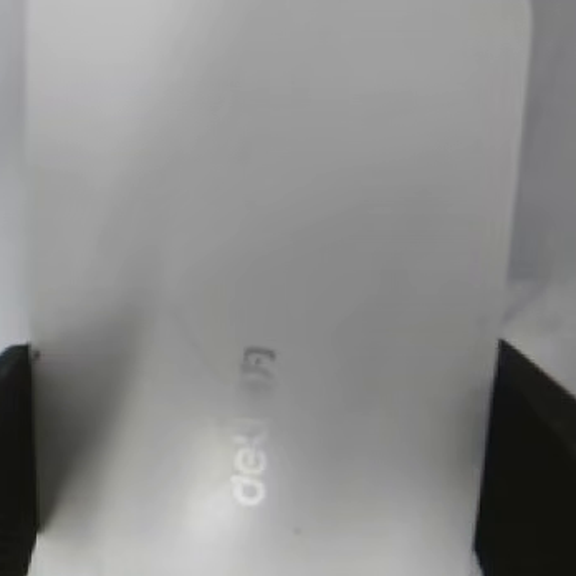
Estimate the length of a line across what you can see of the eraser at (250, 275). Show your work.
Actual size ≈ 6.2 cm
Edges: (30, 270), (504, 282)
Size in the image = √((504 - 30)² + (282 - 270)²) = 474 px
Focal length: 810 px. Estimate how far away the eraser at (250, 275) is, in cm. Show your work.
Depth = focal length × actual size / size in the image = 810 × 6.2 / 474 = 10.6 cm
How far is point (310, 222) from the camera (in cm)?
10.3
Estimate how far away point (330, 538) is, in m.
0.113
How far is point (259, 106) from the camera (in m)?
0.101
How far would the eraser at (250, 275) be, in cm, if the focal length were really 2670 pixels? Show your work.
Depth = focal length × actual size / size in the image = 2670 × 6.2 / 474 = 34.9 cm
